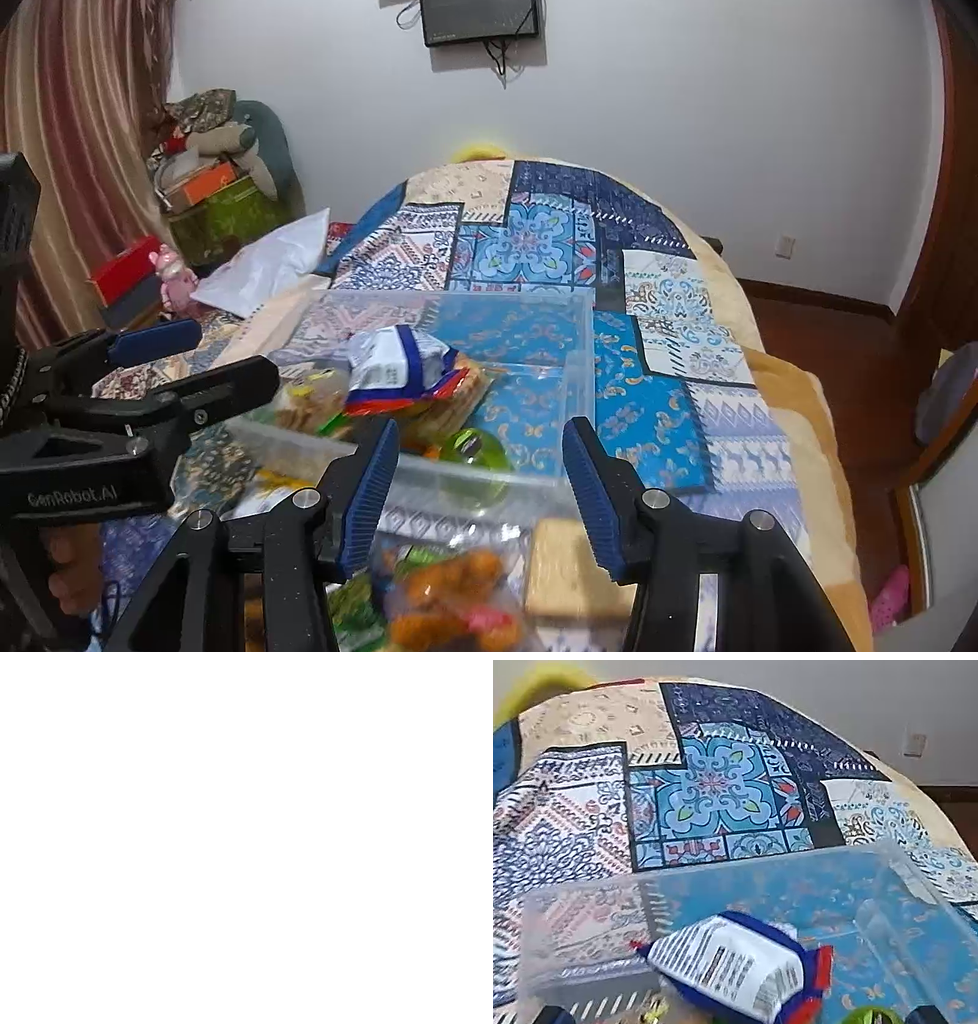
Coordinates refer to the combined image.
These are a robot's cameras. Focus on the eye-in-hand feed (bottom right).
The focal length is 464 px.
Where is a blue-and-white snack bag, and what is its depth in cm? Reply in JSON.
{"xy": [734, 965], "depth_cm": 22.8}
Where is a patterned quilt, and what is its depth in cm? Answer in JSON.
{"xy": [726, 792], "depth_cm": 51.5}
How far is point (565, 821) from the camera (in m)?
0.457
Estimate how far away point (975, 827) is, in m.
1.726
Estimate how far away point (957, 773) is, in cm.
179.3
